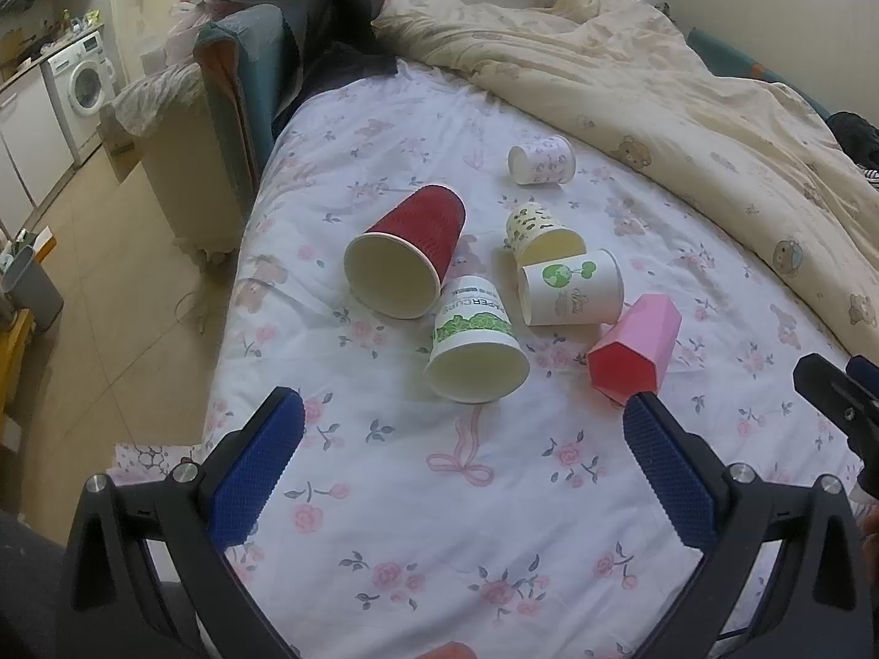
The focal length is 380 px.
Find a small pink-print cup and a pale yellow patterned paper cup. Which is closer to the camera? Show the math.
Small pink-print cup: pixel (537, 161), depth ≈ 45.4 cm
Pale yellow patterned paper cup: pixel (479, 362), depth ≈ 25.3 cm
Depths: 25.3 < 45.4
Closer: pale yellow patterned paper cup
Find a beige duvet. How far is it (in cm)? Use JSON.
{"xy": [598, 65], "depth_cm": 71.1}
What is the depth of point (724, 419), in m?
0.280
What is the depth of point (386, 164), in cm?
46.7
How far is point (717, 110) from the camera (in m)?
0.632
